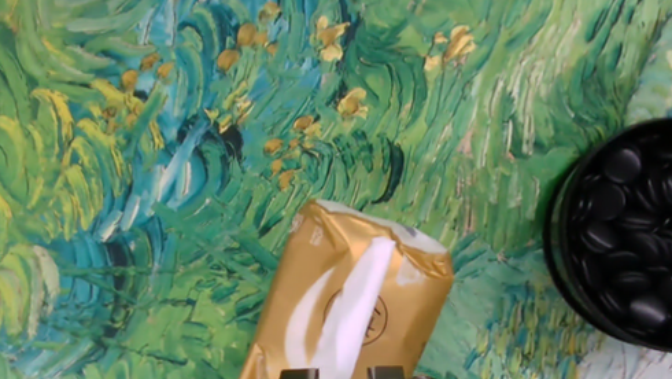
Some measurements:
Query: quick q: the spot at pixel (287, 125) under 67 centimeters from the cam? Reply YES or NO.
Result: YES
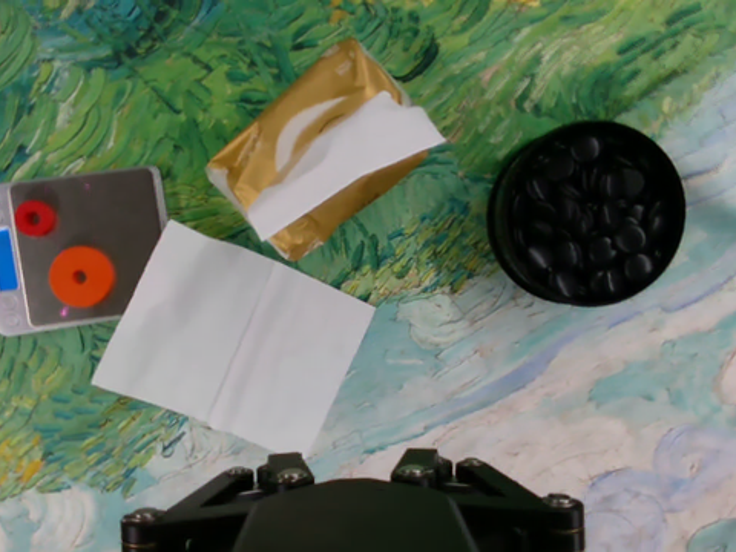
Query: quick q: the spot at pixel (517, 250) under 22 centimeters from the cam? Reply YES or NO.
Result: NO
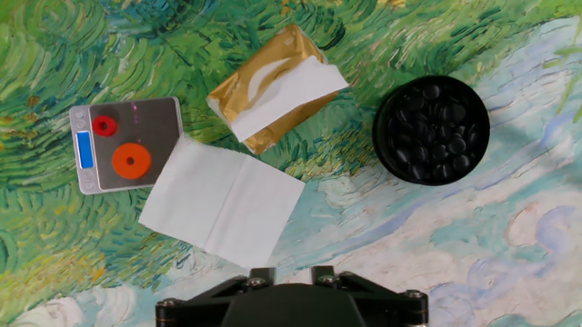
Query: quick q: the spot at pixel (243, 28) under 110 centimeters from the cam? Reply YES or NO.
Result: YES
